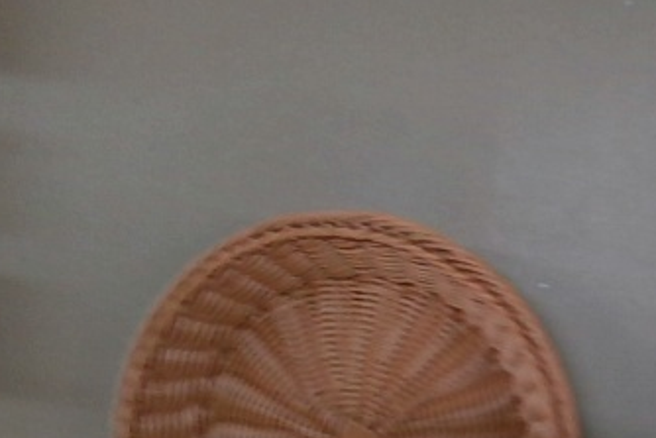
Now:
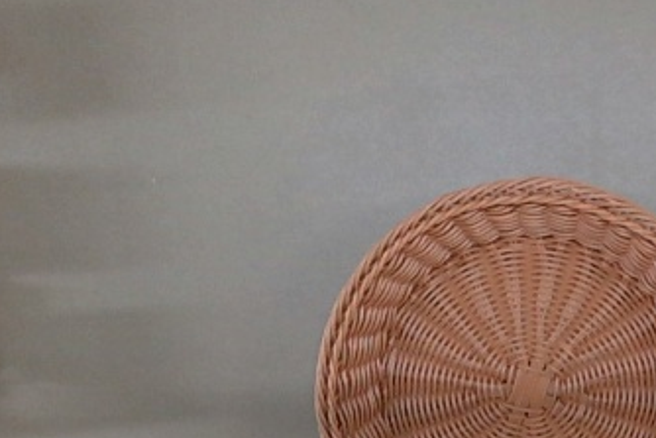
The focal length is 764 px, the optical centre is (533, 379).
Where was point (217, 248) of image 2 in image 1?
[79, 229]
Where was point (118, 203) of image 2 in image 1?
out of view
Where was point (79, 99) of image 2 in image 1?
out of view
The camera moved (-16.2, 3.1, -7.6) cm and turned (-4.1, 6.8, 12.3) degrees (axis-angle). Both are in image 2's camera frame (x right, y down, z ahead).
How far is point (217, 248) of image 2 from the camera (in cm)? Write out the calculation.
In image 1: (79, 229)
Lens distortion: small
With the camera's turn undone = (79, 229) rotated by (4.1, -6.8, -12.3) degrees = (-91, 277)
Parallax in x = -91 − 217 = -308 px
Pixels from centre = -91 − 533 = -624 px
Depth = (focal length × move right − pixels from centre × move ahead) ÷ parallax = (764 × (-16.2) − (-624) × (-7.6)) ÷ (-308) = (-12376.8 − 4742.4) ÷ (-308) = -17119.2 ÷ (-308) = 55.6 cm
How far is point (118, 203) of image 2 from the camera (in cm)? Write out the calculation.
In image 1: out of view, so can't triangulate
Estimated depth ≈ 54.6 cm
